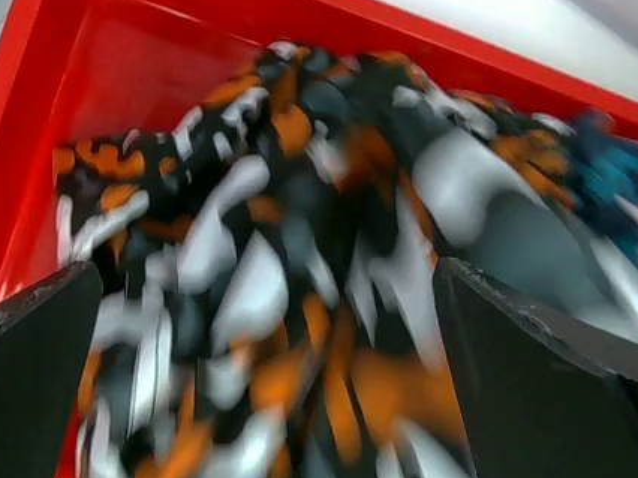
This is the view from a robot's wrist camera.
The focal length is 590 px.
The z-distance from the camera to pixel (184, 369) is 234 mm.
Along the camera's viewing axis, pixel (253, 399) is 222 mm out.
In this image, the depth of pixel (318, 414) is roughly 222 mm.
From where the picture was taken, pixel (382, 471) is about 201 mm away.
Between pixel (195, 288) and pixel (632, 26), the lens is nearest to pixel (195, 288).
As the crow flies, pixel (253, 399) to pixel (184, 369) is 33 mm.
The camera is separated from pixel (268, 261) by 227 mm.
